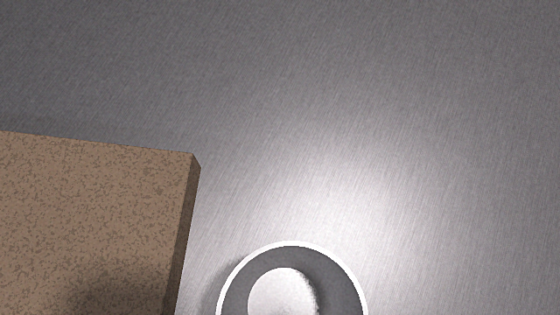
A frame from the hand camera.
Operator: Distance of point (x=377, y=51) from the lens in cm? Reply in plain English.
Robot: Point (x=377, y=51) lies at roughly 35.8 cm from the camera.
Operator: how far is the cup at (x=291, y=283) from the box at (x=92, y=226) in real life
Give it in cm. Reply in plain English.
Robot: Straight-line distance, the box at (x=92, y=226) to the cup at (x=291, y=283): 15.7 cm.
Operator: whether point (x=148, y=83) is farther from the viewer than the box at (x=92, y=226)
Robot: Yes
Operator: Depth estimate for point (x=119, y=240), please. Give it in cm. Reply in plain English.
Robot: The camera is separated from point (x=119, y=240) by 24.7 cm.
Operator: Is it the cup at (x=291, y=283) or point (x=59, y=266) that's closer to the camera? Reply in plain English.
Robot: Of the cup at (x=291, y=283) and point (x=59, y=266), the camera is closer to point (x=59, y=266).
Operator: distance from camera to point (x=415, y=147) in cm? Reply in plain English.
Robot: From the look of it, point (x=415, y=147) is 32.9 cm from the camera.
Operator: How far away from the viewer does point (x=486, y=294) sit in cm? Reply in plain English.
Robot: Relative to the camera, point (x=486, y=294) sits at a depth of 29.3 cm.
